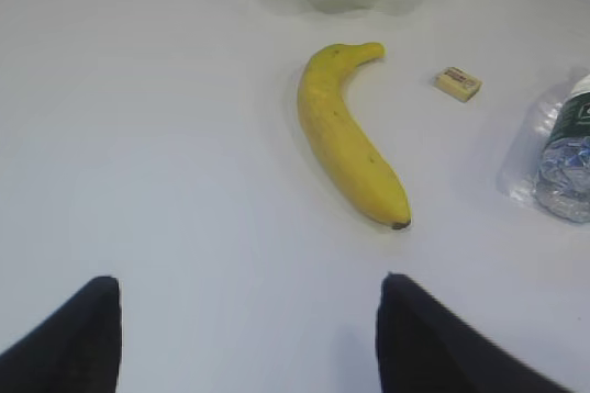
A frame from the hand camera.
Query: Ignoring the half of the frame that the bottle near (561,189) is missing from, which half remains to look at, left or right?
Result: right
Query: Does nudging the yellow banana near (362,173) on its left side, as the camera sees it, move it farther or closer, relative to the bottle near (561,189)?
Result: closer
